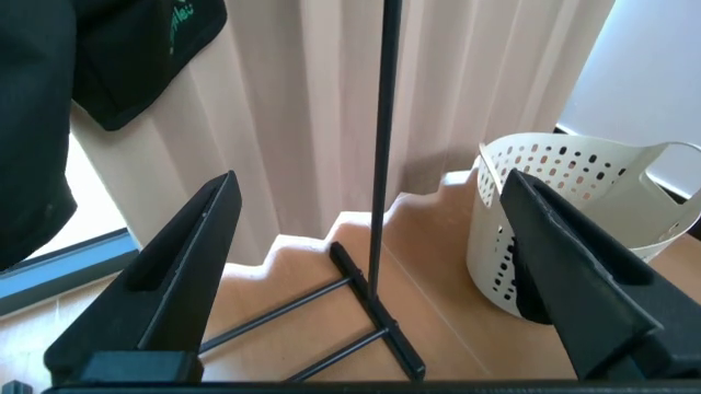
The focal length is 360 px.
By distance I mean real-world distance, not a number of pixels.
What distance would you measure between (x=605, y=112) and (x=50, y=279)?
1.672 meters

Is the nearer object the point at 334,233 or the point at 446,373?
the point at 446,373

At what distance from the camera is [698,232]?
1030 mm

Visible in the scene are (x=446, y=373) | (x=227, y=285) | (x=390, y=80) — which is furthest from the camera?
(x=227, y=285)

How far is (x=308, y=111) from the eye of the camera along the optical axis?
758 millimetres

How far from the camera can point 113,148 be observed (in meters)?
0.617

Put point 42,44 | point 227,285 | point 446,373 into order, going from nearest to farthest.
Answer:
point 42,44 < point 446,373 < point 227,285

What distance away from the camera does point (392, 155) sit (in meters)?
0.984

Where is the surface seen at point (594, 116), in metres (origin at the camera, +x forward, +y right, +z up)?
(1.189, 0.831, 0.272)

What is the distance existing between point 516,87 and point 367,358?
0.882m

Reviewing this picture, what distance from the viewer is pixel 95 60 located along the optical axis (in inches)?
15.51

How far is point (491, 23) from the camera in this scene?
873 mm

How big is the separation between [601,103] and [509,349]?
87.6 cm

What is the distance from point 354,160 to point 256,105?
0.307m

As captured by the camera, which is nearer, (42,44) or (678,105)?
(42,44)

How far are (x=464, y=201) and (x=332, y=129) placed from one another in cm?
54.8

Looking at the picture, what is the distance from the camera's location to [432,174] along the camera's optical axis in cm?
109.2

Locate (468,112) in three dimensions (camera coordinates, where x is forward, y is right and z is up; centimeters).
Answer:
(102.8, 34.9, 24.6)

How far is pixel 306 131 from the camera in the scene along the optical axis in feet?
2.594

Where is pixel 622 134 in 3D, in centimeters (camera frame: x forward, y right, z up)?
(112.9, 88.1, 20.2)

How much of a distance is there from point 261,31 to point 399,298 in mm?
683

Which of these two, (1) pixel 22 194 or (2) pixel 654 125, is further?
(2) pixel 654 125

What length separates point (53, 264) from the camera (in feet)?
2.968
